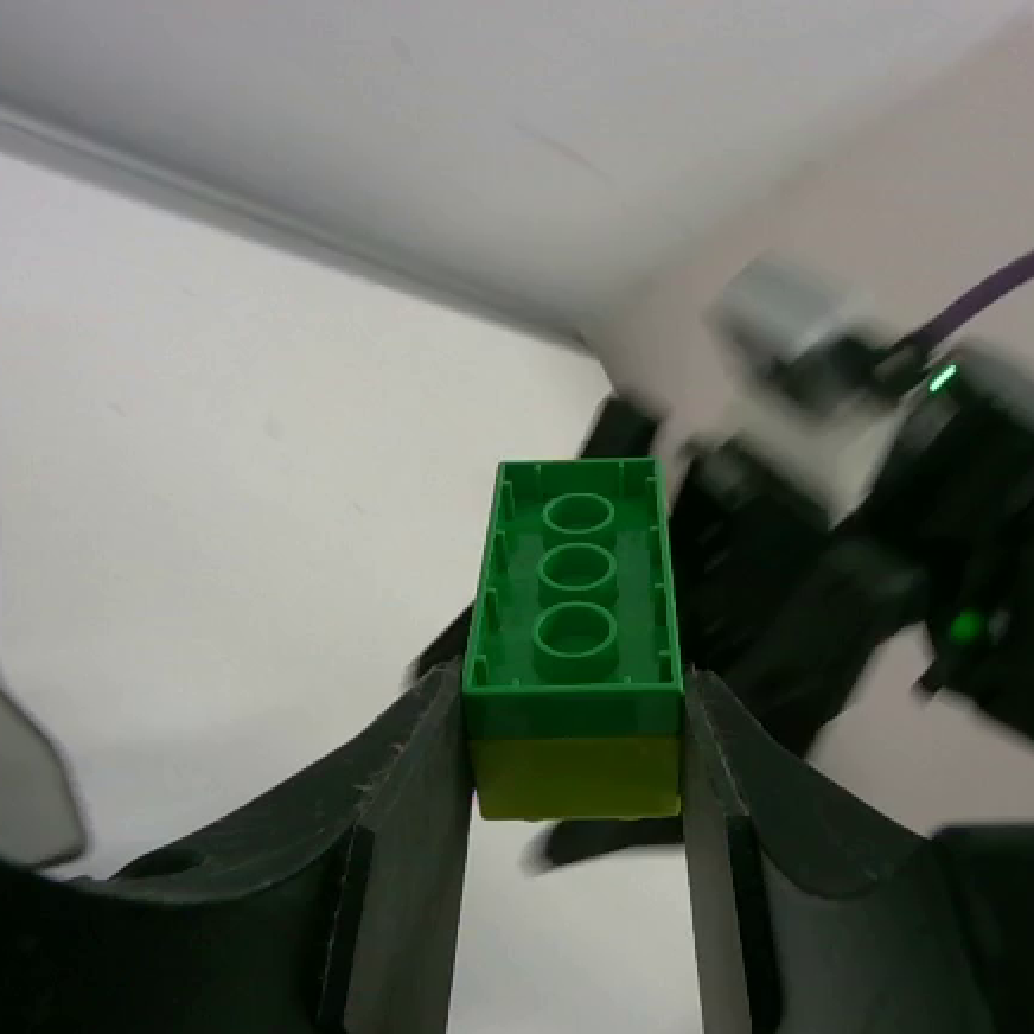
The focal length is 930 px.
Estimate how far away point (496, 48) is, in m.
0.655
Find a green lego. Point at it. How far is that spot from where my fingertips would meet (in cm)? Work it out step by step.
Where the fingertips would meet: at (576, 686), depth ≈ 14.9 cm
Green lego: at (575, 669), depth ≈ 13.3 cm
Ahead = object depth − fingertip depth = 13.3 − 14.9 = -1.6 cm
Right of the fingertips ≈ 0.1 cm
Down from the fingertips ≈ -0.4 cm
Distance = √(ahead² + right² + down²) = √((-1.6)² + 0.1² + (-0.4)²) = 1.7 cm
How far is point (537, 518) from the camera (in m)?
0.166
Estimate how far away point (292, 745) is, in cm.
46.1
